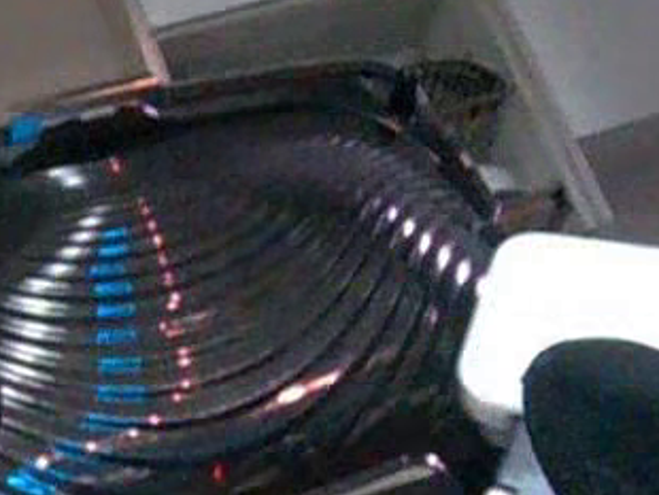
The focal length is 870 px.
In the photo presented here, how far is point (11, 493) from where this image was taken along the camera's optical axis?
426 millimetres

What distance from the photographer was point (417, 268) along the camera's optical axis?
0.534m

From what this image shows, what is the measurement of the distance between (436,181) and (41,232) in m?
0.256

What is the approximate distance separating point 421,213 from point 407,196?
0.015 metres

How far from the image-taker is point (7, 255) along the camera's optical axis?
502 mm

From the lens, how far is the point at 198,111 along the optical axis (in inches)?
21.43

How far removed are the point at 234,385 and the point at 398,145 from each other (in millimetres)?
207

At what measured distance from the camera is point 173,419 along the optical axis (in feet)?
1.524

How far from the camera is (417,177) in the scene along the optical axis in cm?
57.7

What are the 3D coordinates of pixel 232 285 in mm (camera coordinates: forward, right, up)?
(517, -58, -23)

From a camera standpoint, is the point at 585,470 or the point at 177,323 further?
the point at 177,323

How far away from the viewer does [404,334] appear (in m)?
0.514

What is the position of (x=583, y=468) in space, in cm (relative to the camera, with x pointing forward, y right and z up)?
(9.7, 2.7, -2.4)

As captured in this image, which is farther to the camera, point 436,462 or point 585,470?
point 436,462

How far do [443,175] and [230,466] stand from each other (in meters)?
0.245

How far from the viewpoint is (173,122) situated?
542 millimetres

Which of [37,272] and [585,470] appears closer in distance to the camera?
[585,470]

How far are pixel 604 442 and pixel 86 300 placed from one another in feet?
1.428

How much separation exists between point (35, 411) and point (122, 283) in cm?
9.2

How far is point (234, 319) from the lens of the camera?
50.5 centimetres

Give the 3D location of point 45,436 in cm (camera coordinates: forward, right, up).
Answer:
(44.4, -15.1, -10.1)
